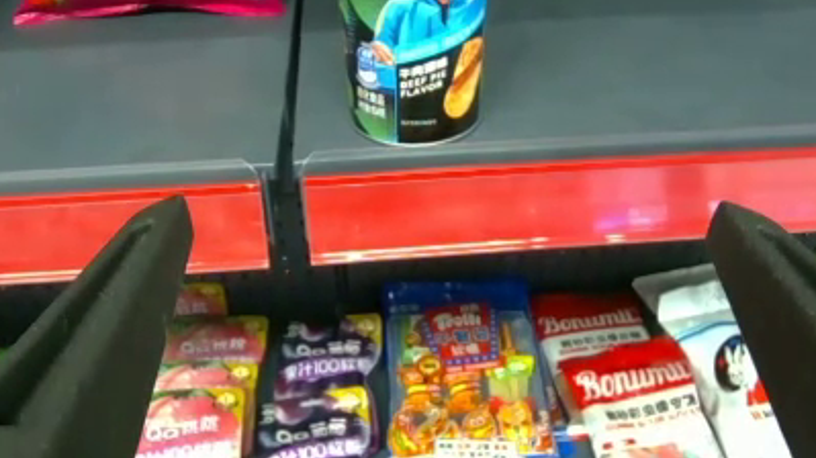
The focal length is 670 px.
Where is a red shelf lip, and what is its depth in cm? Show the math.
Pixel: (571, 203)
Edges: (680, 153), (685, 237)
Apparent size = √((685 - 680)² + (237 - 153)²) = 84 px
Real size ≈ 3.9 cm
Distance = focal length × real size / apparent size = 670 × 3.9 / 84 = 31.1 cm
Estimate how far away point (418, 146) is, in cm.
30.0
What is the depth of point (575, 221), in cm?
30.3
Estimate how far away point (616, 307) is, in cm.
74.2
